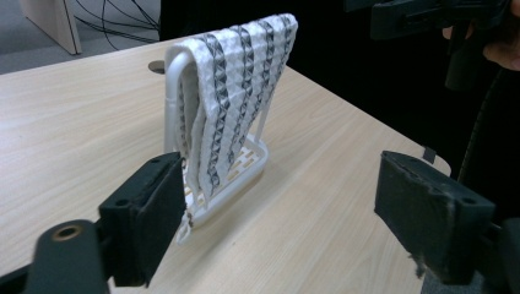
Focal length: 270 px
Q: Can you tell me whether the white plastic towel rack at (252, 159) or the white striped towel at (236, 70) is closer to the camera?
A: Should be the white striped towel.
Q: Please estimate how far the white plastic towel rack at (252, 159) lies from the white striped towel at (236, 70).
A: About 18.5 cm.
